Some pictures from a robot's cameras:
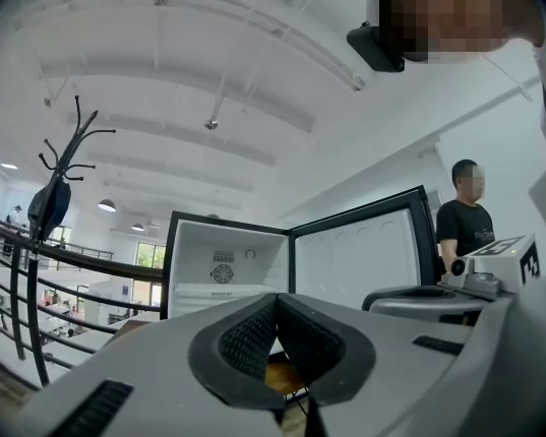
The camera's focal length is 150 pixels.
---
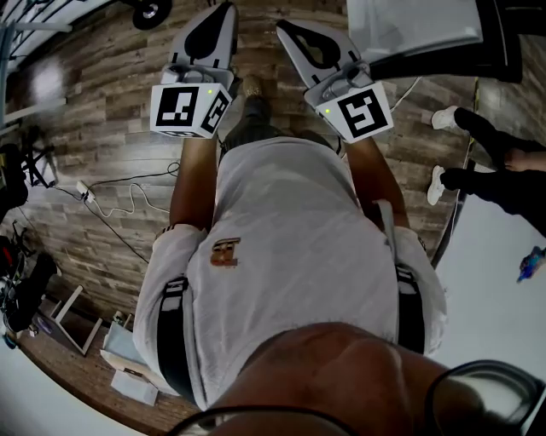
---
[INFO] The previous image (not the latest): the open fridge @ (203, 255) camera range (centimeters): 64.5
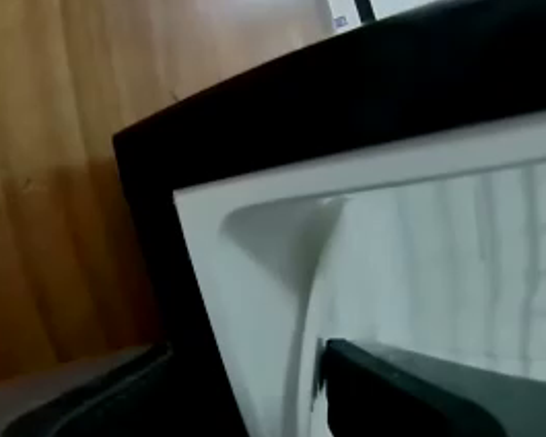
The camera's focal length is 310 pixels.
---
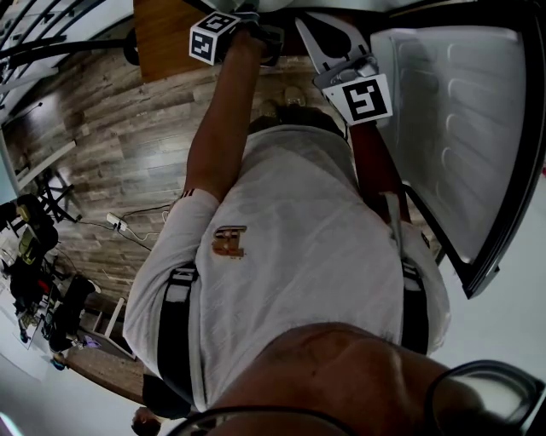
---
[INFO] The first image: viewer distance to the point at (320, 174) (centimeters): 274.7
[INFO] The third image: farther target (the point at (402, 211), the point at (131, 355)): point at (402, 211)
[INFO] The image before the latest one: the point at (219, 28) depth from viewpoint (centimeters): 17.0
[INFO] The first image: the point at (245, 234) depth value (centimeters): 59.5
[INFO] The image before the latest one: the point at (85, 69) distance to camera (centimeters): 9.5
